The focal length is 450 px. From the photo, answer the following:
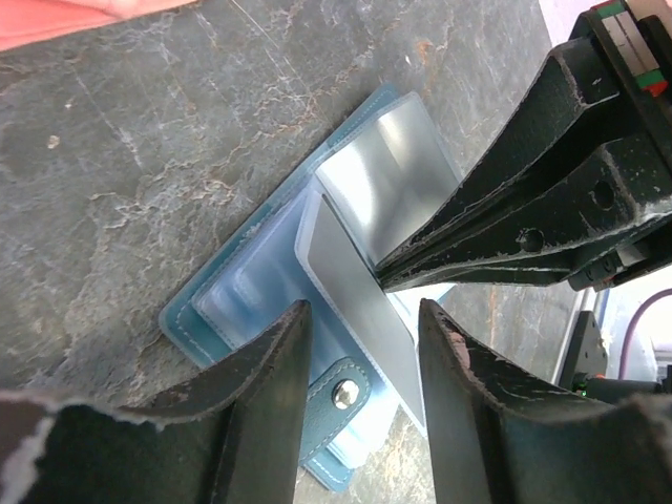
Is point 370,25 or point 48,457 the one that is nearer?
point 48,457

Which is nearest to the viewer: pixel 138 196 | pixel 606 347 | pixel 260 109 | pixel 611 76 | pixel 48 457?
pixel 48 457

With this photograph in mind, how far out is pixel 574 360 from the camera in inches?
14.67

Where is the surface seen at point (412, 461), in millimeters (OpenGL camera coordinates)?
(37, -102, -217)

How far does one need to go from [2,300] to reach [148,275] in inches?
1.39

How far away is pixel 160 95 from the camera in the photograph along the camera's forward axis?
0.15m

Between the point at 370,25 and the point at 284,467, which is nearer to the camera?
the point at 284,467

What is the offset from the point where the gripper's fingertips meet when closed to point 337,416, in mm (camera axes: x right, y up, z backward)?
(-9, -35, -1)

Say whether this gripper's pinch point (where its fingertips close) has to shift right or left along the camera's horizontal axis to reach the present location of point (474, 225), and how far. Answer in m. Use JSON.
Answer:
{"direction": "right", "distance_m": 0.042}

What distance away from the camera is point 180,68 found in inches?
6.07

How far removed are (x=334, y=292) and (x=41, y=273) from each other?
0.261ft

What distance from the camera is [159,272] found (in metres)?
0.14

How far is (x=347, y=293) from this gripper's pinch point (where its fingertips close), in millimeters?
12

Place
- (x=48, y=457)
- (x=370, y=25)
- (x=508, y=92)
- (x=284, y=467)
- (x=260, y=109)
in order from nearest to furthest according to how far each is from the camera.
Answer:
(x=48, y=457), (x=284, y=467), (x=260, y=109), (x=370, y=25), (x=508, y=92)

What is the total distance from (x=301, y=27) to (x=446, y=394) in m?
0.17

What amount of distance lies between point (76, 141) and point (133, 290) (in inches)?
1.74

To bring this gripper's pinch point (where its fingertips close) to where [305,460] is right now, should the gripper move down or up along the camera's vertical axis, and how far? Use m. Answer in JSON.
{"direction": "down", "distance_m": 0.049}

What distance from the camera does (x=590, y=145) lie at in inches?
5.04

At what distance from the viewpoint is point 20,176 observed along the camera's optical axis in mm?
120

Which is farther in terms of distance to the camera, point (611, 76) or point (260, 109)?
point (260, 109)

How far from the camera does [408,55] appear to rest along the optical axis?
0.26 meters

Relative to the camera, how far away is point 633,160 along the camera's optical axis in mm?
108

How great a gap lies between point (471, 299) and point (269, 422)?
0.708ft

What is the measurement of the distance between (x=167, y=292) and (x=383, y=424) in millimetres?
100

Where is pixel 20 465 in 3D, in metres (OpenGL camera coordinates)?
(-0.021, -0.014, -0.032)

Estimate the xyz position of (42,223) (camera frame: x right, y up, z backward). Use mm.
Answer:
(-76, 7, -122)

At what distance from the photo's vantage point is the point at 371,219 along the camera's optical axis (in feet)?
0.68
